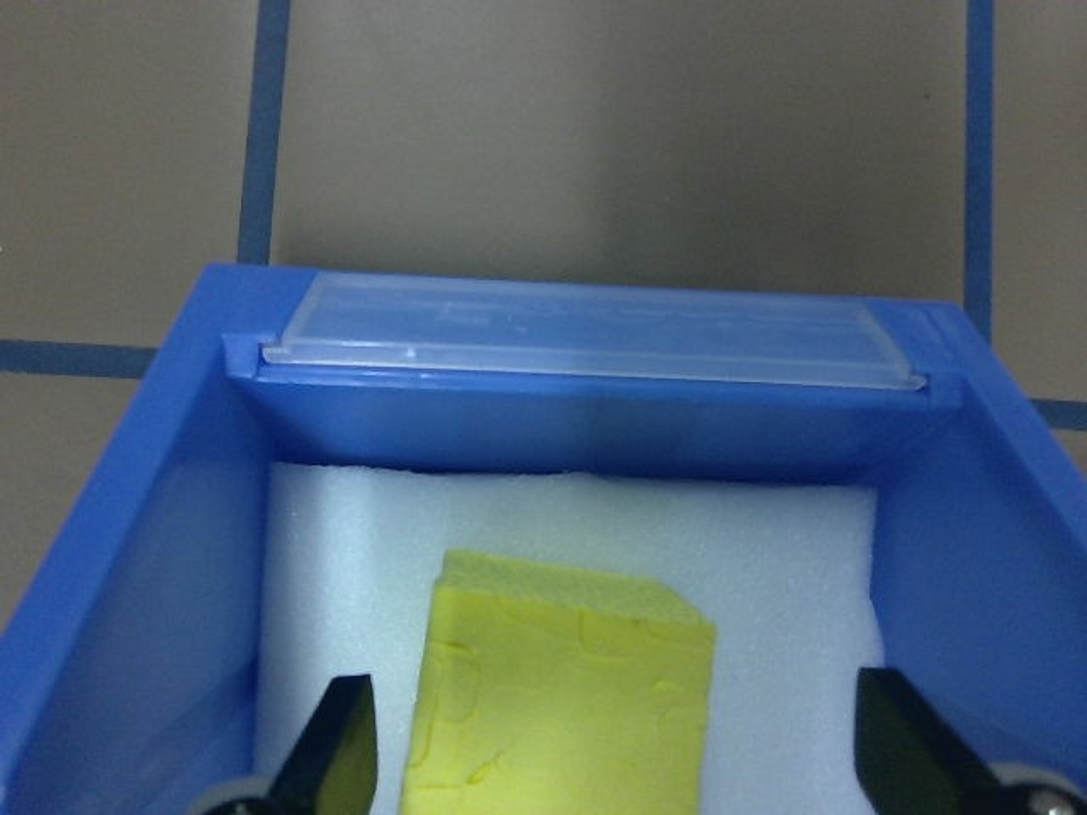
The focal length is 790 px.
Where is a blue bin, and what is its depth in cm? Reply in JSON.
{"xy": [428, 374], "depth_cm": 18.2}
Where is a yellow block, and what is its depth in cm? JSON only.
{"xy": [564, 680], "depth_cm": 15.4}
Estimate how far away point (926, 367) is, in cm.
19.0
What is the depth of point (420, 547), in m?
0.21
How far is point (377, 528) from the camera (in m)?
0.21
